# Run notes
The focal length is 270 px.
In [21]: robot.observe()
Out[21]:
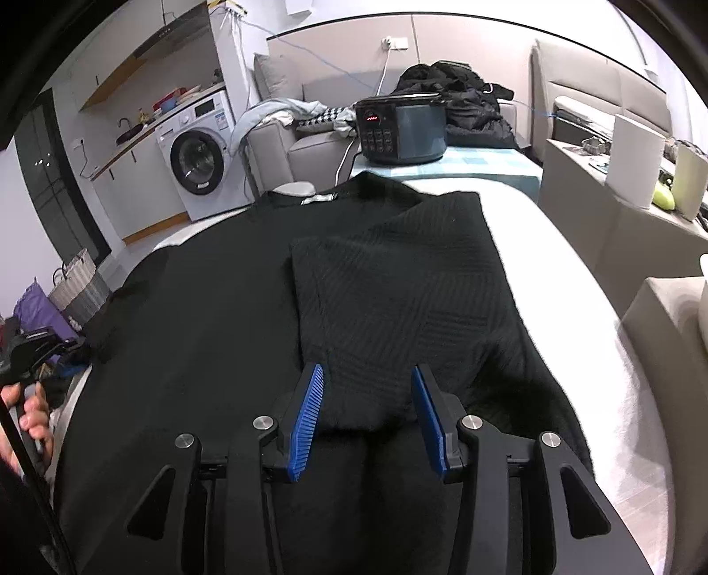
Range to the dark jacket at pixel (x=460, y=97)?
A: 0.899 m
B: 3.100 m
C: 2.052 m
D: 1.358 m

A

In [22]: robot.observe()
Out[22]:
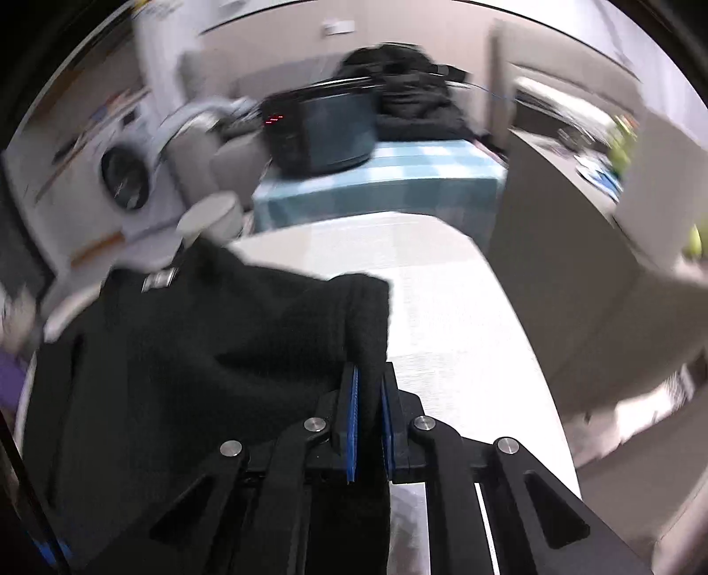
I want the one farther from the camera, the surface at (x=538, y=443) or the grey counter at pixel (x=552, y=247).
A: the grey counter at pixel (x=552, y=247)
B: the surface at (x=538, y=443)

A

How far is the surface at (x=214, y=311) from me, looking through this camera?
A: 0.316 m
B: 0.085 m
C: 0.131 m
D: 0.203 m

D

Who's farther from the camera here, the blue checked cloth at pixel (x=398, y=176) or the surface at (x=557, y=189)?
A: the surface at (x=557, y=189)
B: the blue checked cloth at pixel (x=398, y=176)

B

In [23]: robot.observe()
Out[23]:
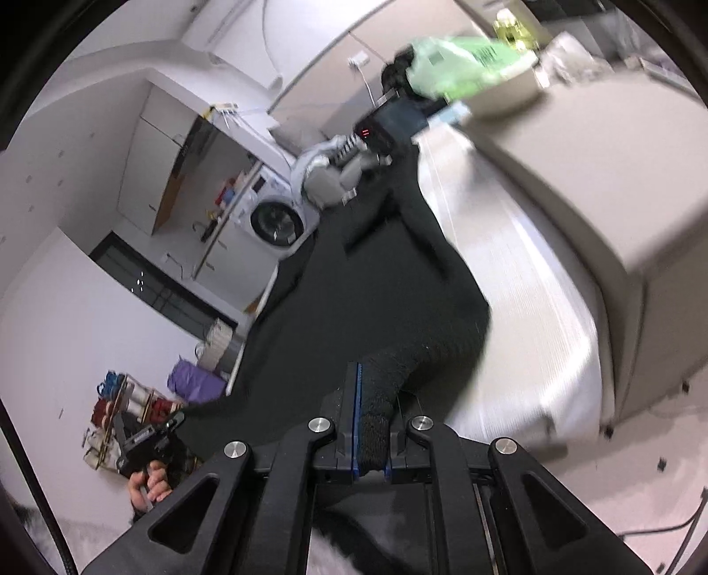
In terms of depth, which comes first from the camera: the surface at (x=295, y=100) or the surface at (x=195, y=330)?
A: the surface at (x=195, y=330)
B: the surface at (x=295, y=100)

B

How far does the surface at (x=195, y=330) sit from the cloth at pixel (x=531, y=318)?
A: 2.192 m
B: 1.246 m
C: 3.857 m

C

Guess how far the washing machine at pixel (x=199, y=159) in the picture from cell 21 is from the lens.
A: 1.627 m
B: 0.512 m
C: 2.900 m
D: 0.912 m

A

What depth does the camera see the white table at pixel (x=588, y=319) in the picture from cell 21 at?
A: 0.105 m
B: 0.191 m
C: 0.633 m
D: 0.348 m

B

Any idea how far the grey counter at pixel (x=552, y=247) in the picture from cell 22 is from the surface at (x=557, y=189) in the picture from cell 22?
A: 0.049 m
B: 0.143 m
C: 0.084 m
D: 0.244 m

C

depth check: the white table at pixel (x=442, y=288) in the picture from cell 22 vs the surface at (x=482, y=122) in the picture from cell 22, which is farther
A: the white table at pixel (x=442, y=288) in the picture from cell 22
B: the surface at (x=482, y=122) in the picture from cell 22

B

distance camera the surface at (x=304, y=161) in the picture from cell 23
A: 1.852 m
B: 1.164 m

A

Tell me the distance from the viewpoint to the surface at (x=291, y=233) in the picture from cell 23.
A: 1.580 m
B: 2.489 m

B

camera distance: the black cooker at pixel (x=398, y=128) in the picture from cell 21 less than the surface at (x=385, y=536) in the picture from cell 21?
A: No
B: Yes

A

